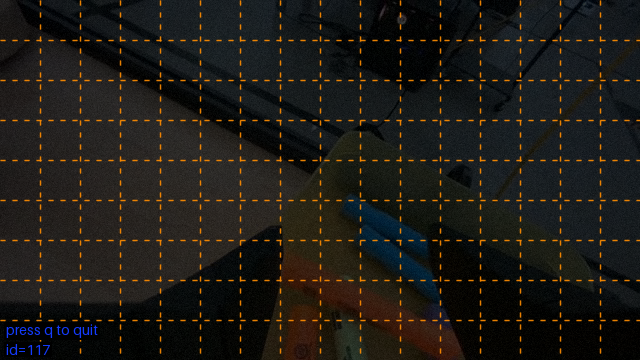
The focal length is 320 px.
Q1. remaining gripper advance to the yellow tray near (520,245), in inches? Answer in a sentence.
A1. The yellow tray near (520,245) lies ahead of the gripper tips, along the gripper axis, by 4.4 in.

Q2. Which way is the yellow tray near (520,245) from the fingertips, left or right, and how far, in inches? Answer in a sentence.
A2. Centering the tool tip on the yellow tray near (520,245) calls for a sideways translation of 5.4 in to the right.

